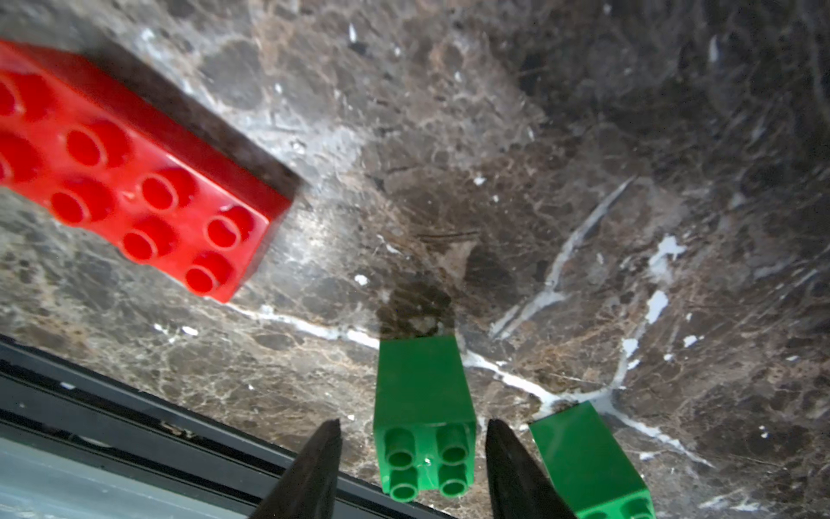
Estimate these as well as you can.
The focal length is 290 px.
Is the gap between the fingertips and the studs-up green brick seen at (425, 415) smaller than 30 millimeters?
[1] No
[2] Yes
[2]
